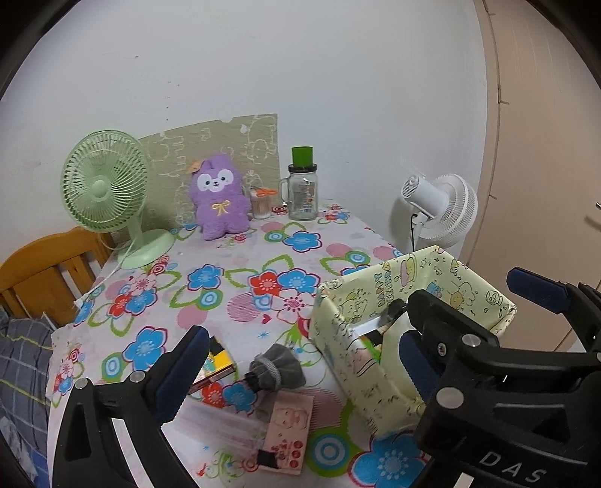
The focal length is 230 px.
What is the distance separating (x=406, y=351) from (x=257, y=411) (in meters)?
0.191

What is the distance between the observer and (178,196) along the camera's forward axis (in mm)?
569

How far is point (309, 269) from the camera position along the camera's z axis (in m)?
0.416

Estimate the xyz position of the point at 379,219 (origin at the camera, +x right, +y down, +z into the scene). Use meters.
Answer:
(0.299, -0.166, 0.858)

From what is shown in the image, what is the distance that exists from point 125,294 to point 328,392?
419mm

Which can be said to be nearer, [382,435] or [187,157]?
[382,435]

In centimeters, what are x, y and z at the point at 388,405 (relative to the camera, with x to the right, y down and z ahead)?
(6.2, 10.4, 13.6)

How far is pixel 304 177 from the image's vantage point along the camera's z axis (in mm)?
530

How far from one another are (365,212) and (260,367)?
0.723 m

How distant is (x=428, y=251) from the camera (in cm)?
28.2

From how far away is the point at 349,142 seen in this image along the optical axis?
65.5 centimetres

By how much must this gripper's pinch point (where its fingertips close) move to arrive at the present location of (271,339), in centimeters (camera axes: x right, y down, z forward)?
(-4.1, 6.7, 16.2)

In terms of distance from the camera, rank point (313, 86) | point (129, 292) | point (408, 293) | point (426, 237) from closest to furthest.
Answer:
point (408, 293) → point (129, 292) → point (313, 86) → point (426, 237)

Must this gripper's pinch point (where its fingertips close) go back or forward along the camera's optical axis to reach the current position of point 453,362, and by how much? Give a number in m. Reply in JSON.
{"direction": "back", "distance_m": 0.076}

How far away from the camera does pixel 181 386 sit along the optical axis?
7.5cm

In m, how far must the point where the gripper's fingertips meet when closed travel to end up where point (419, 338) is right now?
0.066

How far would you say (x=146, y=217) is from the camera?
0.557 meters

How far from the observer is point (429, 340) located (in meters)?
0.078

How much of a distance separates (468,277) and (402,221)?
0.721 meters

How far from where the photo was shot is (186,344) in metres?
0.089

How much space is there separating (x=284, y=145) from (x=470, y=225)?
0.633 metres

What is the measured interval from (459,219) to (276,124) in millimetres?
623

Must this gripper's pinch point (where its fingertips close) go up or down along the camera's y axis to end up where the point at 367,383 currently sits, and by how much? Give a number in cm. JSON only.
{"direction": "down", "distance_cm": 5.9}

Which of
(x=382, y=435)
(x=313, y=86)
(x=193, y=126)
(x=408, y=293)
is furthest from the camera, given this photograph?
(x=313, y=86)

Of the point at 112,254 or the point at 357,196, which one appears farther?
the point at 357,196

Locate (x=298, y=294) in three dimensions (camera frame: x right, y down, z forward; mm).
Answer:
(-7, 51, 362)

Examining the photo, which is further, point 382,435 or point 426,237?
point 426,237
